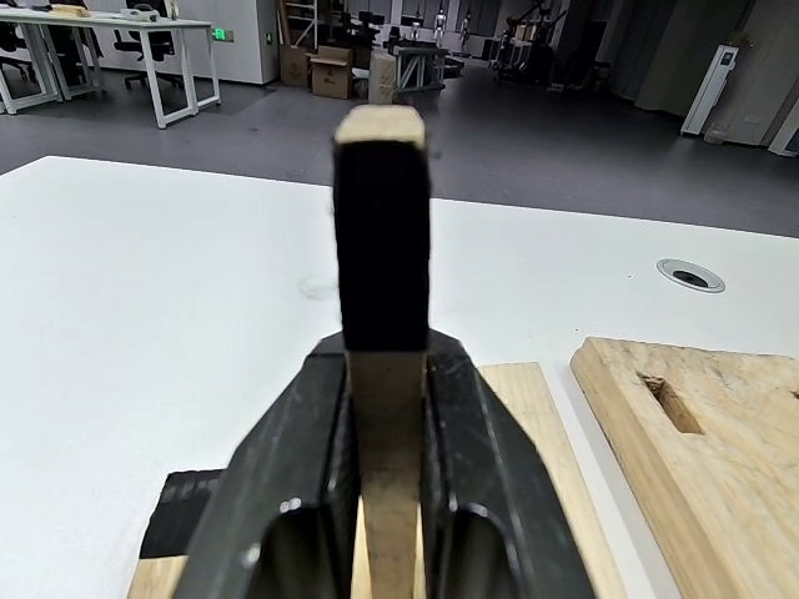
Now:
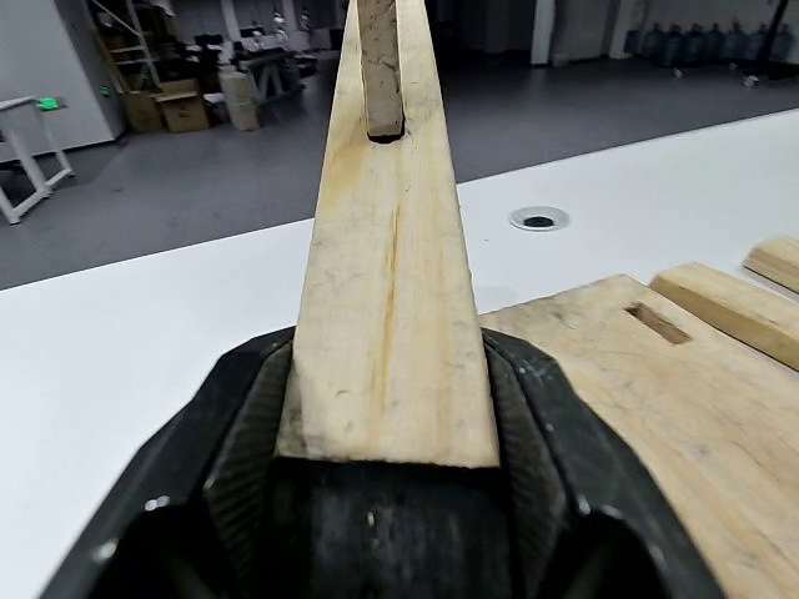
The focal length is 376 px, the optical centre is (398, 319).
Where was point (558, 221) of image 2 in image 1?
[711, 284]
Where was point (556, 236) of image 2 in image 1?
[707, 297]
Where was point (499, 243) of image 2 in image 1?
[643, 284]
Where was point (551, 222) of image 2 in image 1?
[703, 283]
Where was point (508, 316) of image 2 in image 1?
[661, 353]
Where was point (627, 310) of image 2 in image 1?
[794, 394]
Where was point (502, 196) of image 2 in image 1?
[652, 241]
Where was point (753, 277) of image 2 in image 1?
out of view
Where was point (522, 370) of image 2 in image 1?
on the gripper
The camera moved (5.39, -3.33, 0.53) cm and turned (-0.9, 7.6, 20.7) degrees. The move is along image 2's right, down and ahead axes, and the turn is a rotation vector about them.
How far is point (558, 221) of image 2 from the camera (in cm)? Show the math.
In image 1: (711, 284)
Lens distortion: small
With the camera's turn undone = (711, 284) rotated by (0.9, -7.6, -20.7) degrees = (607, 191)
Parallax in x = 607 - 558 = 49 px
Pixels from centre = 607 - 398 = 209 px
Depth = (focal length * move right - pixels from centre * move ahead) / parallax = (376 * 5.39 - 209 * 0.53) / 49 = (2026.64 - 110.77) / 49 = 1915.87 / 49 = 39.1 cm
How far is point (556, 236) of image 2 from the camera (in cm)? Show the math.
In image 1: (707, 297)
Lens distortion: small
With the camera's turn undone = (707, 297) rotated by (0.9, -7.6, -20.7) degrees = (607, 203)
Parallax in x = 607 - 556 = 51 px
Pixels from centre = 607 - 398 = 209 px
Depth = (focal length * move right - pixels from centre * move ahead) / parallax = (376 * 5.39 - 209 * 0.53) / 51 = (2026.64 - 110.77) / 51 = 1915.87 / 51 = 37.6 cm
